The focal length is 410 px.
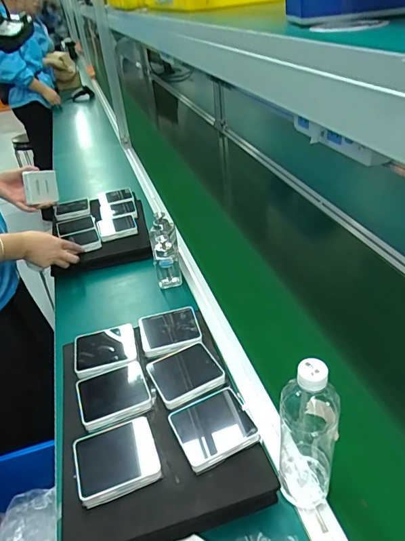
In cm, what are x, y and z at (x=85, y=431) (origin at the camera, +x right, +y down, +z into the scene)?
(-15.8, 21.8, 56.0)

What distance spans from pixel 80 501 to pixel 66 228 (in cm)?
82.4

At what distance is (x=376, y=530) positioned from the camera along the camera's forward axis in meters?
0.508

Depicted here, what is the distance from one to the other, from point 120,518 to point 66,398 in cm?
20.1

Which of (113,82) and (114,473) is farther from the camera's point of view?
(113,82)

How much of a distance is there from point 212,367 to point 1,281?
1.987ft

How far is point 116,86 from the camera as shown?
1836mm

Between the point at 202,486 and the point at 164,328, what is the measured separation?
0.898 ft

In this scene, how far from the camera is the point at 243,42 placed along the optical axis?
0.419 metres

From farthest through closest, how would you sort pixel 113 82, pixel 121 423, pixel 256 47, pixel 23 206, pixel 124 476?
pixel 113 82, pixel 23 206, pixel 121 423, pixel 124 476, pixel 256 47

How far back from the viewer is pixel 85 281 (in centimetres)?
100.2

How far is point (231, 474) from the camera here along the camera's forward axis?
1.659ft

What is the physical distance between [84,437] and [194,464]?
15.0cm

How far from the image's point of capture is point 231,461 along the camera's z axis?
0.521m

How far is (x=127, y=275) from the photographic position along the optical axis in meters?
1.018

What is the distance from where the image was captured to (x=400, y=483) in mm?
555

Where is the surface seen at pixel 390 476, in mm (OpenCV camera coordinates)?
(254, 279, 559)

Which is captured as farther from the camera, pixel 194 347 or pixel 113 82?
pixel 113 82

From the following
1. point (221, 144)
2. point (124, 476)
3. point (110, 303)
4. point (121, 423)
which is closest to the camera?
point (124, 476)

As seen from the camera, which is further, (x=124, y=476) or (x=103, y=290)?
(x=103, y=290)

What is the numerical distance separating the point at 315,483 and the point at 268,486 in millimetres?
91

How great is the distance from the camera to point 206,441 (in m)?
0.538

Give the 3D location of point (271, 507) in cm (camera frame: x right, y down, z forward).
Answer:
(8.9, 30.5, 53.3)
